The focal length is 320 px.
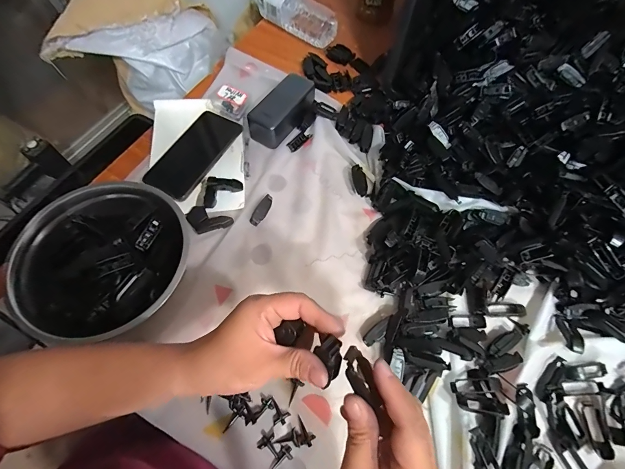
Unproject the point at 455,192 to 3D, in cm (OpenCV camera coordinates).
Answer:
(20.4, -6.0, 45.2)

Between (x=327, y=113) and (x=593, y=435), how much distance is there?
56.1cm

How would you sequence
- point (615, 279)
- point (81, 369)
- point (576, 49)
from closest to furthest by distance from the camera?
point (81, 369), point (615, 279), point (576, 49)

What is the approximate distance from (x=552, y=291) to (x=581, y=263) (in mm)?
51

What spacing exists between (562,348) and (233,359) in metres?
0.398

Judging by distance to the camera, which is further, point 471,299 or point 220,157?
point 220,157

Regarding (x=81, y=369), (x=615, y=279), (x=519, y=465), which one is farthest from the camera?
(x=615, y=279)

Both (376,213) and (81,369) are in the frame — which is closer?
(81,369)

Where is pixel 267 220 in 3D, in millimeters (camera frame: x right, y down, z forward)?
(-67, -21, 471)

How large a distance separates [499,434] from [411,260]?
214 mm

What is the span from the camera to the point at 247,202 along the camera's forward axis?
1.570ft

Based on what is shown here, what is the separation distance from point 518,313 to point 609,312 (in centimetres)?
11.2

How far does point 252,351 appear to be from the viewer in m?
0.226

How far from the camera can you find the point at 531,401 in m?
0.361

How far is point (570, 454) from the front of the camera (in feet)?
1.166

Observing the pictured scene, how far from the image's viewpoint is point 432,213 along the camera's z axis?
0.452 metres

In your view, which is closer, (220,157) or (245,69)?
(220,157)

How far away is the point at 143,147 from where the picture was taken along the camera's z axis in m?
0.529

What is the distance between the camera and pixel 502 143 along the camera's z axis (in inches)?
20.13

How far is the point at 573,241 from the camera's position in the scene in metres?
0.414

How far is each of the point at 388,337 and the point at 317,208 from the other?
207mm

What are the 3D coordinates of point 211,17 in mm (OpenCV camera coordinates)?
(-337, -726, 1060)

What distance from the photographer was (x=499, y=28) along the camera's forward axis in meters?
0.496
